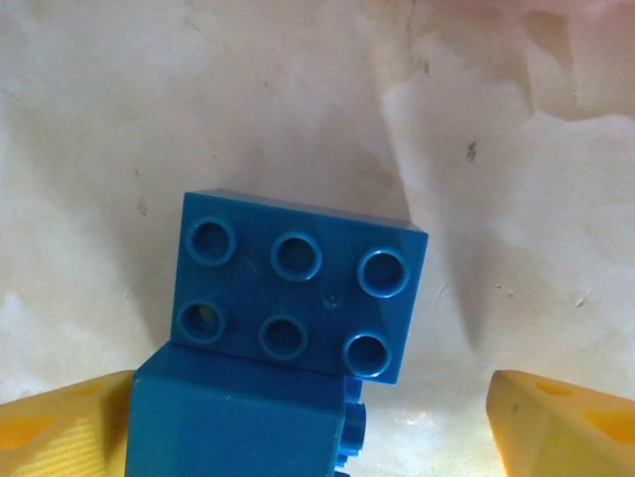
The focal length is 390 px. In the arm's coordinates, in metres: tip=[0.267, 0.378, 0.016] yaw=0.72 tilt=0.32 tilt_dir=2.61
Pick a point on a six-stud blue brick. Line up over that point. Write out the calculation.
Six-stud blue brick: at (298, 298)
Going straight down, the gripper lands at: (320, 390)
Offset right in the image ≈ -0.003 m
Offset up in the image ≈ 0.027 m
Image right, in the arm's axes = (cos(yaw), sin(yaw)) = (cos(0.72), sin(0.72)) = (0.752, 0.659)
Image up, in the arm's axes = (-sin(yaw), cos(yaw)) = (-0.659, 0.752)
Move = offset right × image right + offset up × image up = -0.003 × (0.752, 0.659) + 0.027 × (-0.659, 0.752) = (-0.020, 0.018) m
Goal = tip + move = (0.267, 0.378) + (-0.020, 0.018) = (0.247, 0.396) m
Distance to move = √((-0.020)² + 0.018²) = 0.027 m
Already lined up (within 0.02 m)? 0.027 ≥ 0.02, so no
